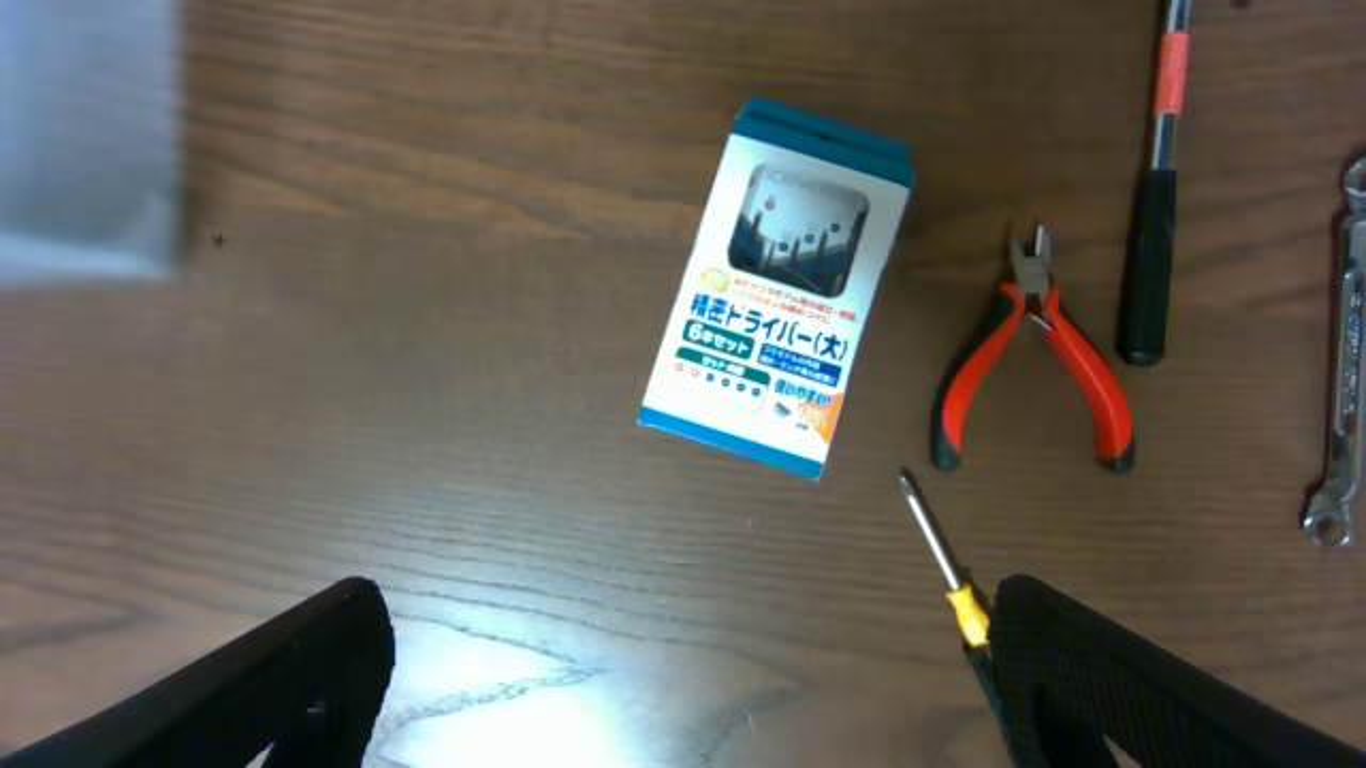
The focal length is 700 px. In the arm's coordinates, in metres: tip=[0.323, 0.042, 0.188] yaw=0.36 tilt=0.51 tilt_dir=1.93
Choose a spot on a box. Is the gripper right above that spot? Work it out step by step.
Box: at (814, 184)
Going straight down, the gripper lands at: (677, 499)
Gap right in the image ≈ 0.053 m
Gap up in the image ≈ 0.127 m
Image right, in the arm's axes = (cos(yaw), sin(yaw)) = (cos(0.36), sin(0.36)) = (0.936, 0.352)
Image up, in the arm's axes = (-sin(yaw), cos(yaw)) = (-0.352, 0.936)
Move = gap right × image right + gap up × image up = 0.053 × (0.936, 0.352) + 0.127 × (-0.352, 0.936) = (0.005, 0.138) m
Target = tip + move = (0.323, 0.042) + (0.005, 0.138) = (0.328, 0.180) m
Distance to move = √(0.005² + 0.138²) = 0.138 m
Lined up (within 0.02 m)? 0.138 ≥ 0.02, so no
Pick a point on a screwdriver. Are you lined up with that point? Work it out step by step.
Screwdriver: at (1145, 295)
Going straight down, the gripper lands at: (677, 499)
Gap right in the image ≈ 0.193 m
Gap up in the image ≈ 0.088 m
Image right, in the arm's axes = (cos(yaw), sin(yaw)) = (cos(0.36), sin(0.36)) = (0.936, 0.352)
Image up, in the arm's axes = (-sin(yaw), cos(yaw)) = (-0.352, 0.936)
Move = gap right × image right + gap up × image up = 0.193 × (0.936, 0.352) + 0.088 × (-0.352, 0.936) = (0.150, 0.150) m
Target = tip + move = (0.323, 0.042) + (0.150, 0.150) = (0.473, 0.192) m
Distance to move = √(0.150² + 0.150²) = 0.212 m
Lined up (within 0.02 m)? 0.212 ≥ 0.02, so no
